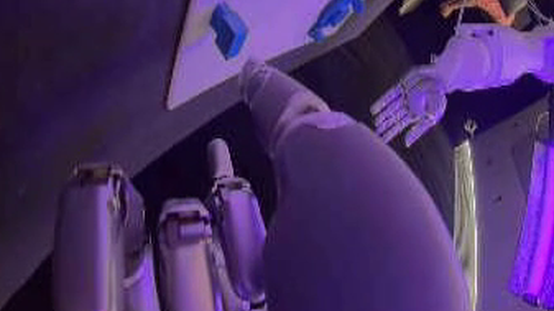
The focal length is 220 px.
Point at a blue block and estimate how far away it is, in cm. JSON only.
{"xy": [229, 30], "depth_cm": 13.1}
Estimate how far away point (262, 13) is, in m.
0.17
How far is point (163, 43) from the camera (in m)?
0.12
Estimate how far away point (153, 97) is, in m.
0.16
